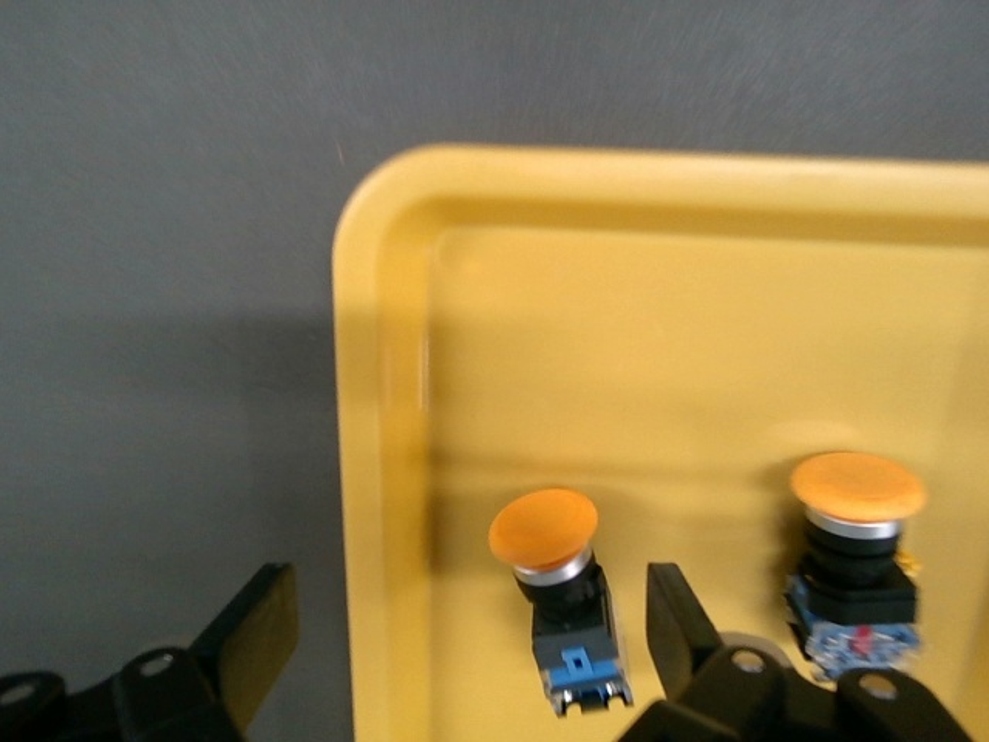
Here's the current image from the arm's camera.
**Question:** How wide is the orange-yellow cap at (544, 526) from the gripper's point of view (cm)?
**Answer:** 3.8

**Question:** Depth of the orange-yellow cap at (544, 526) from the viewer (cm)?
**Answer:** 21.7

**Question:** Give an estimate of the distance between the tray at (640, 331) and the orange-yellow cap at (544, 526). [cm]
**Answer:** 7.9

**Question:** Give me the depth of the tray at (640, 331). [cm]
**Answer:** 21.6

